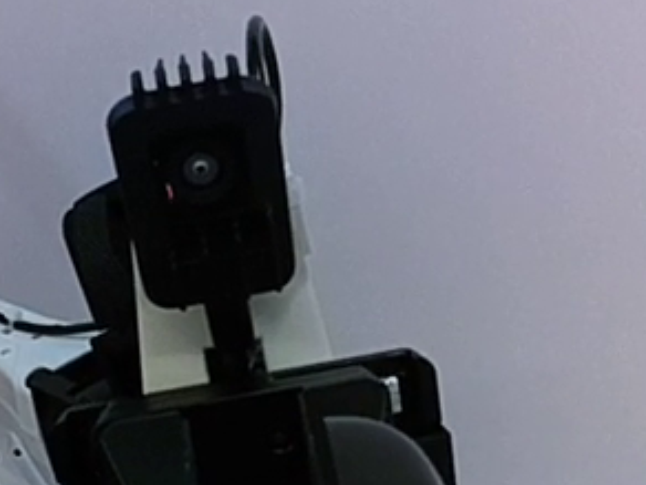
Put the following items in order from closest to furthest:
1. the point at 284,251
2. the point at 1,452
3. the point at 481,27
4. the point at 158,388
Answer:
the point at 284,251 → the point at 158,388 → the point at 1,452 → the point at 481,27

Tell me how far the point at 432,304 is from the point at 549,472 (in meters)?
0.195

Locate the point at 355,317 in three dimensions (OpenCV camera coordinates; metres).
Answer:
(0.026, 0.060, 0.602)

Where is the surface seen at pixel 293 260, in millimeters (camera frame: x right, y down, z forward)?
(-7, 4, 174)

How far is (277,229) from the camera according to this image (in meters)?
0.168

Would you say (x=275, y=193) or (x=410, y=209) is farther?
(x=410, y=209)

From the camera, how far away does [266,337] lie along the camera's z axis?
196 mm

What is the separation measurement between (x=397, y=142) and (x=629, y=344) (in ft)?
0.847

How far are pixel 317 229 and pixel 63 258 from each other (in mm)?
211

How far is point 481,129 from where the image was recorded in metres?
0.559

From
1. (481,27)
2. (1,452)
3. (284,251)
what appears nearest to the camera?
(284,251)

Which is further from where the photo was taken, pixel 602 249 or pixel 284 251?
pixel 602 249

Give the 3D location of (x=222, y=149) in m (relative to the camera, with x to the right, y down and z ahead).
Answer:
(-0.021, -0.020, 0.157)

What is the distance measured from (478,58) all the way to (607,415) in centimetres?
32.0

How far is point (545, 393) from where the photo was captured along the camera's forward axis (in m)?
0.612

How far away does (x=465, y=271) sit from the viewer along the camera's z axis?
0.588m

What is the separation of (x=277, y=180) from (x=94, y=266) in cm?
12.5

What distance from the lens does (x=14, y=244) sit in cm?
59.7

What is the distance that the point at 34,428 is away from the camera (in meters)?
0.322

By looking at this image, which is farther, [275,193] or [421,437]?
[421,437]

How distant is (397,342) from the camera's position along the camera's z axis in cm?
60.5

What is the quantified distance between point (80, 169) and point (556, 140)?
370mm

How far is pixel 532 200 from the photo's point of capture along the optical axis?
571 mm
